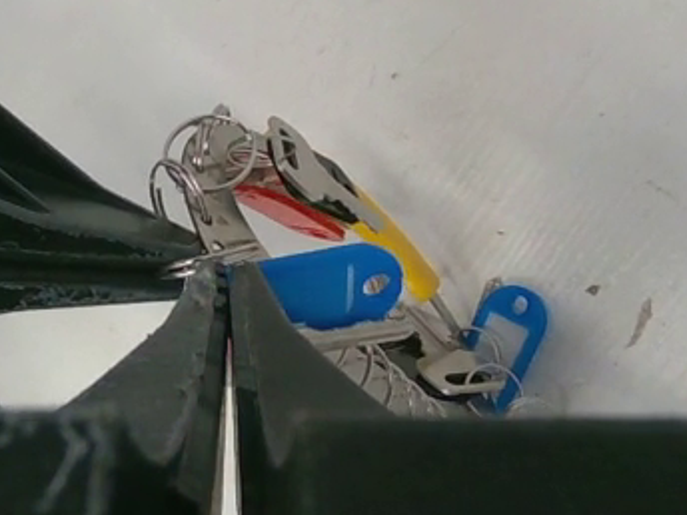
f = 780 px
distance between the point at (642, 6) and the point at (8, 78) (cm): 35.8
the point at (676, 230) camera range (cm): 24.6
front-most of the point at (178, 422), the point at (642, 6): point at (178, 422)
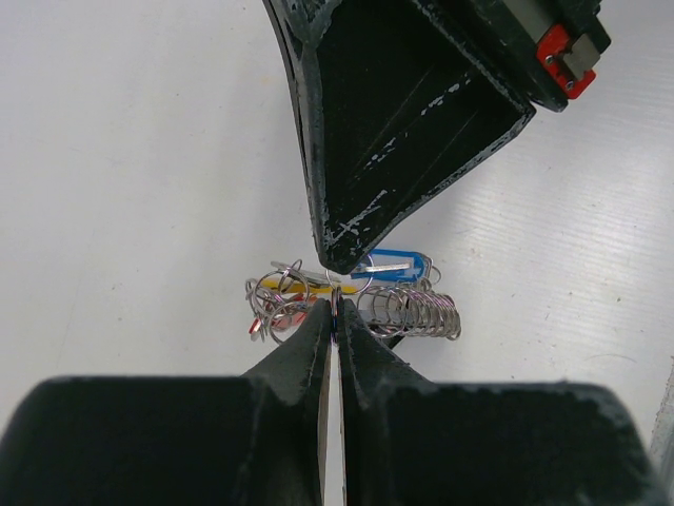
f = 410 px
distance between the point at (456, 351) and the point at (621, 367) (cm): 10.4
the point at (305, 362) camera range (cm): 8.8
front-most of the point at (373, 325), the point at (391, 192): point at (391, 192)
